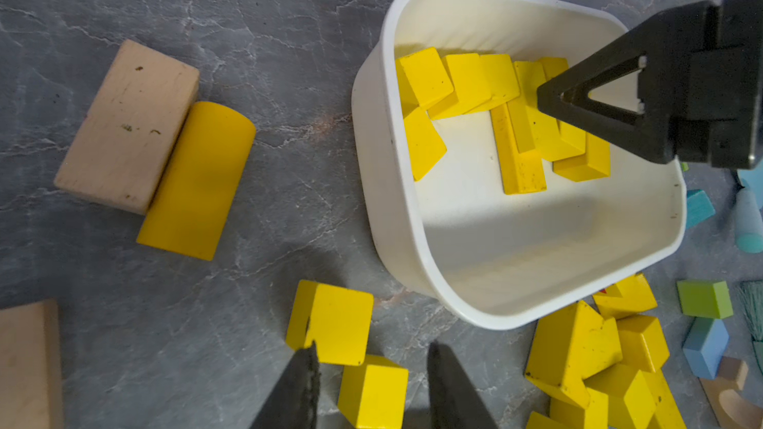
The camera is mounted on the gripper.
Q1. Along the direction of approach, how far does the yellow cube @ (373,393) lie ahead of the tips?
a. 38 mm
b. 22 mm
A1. a

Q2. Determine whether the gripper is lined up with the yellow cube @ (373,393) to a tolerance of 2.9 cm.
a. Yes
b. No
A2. b

